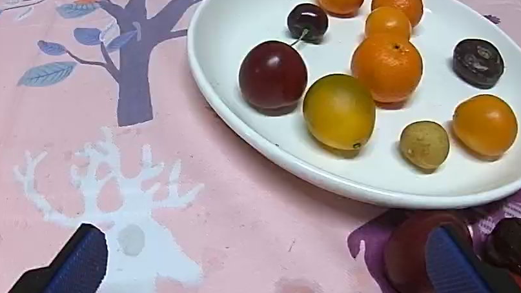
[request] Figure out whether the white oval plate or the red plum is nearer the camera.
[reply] The red plum
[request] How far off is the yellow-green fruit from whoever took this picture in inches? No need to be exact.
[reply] About 8 inches
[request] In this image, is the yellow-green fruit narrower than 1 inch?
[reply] No
